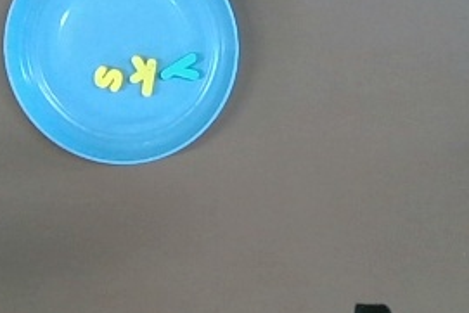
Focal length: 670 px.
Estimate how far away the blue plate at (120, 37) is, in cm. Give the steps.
Actual span ≈ 19.7 cm
Edge pixels: (6, 47), (237, 47)
Apparent span = 237 - 6 = 231 px
Distance = focal length · actual span / apparent span = 670 · 19.7 / 231 = 57.1 cm
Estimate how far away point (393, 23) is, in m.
0.58
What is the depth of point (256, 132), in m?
0.60
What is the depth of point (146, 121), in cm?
59.0
